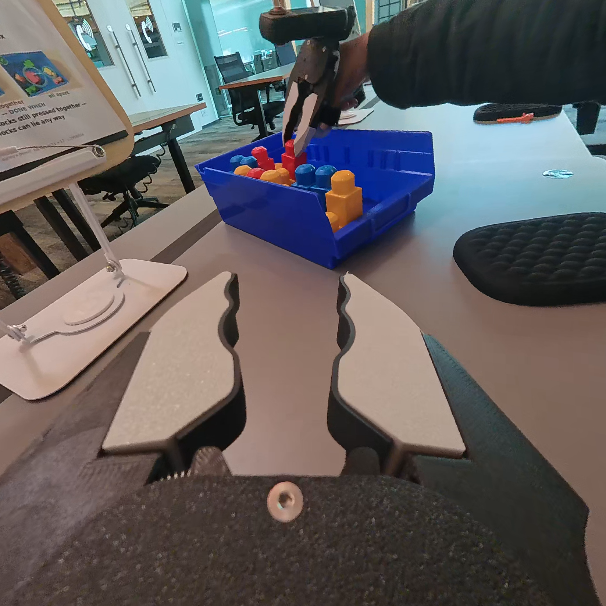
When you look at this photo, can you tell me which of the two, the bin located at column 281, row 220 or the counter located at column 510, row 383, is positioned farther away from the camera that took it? bin
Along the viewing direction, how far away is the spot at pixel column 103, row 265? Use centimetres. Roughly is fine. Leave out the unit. 47
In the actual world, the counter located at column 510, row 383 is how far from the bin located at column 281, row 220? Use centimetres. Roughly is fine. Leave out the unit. 29
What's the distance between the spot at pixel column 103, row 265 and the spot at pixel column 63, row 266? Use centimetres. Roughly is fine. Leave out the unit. 216
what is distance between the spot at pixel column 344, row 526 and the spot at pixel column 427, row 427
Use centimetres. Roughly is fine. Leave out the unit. 3
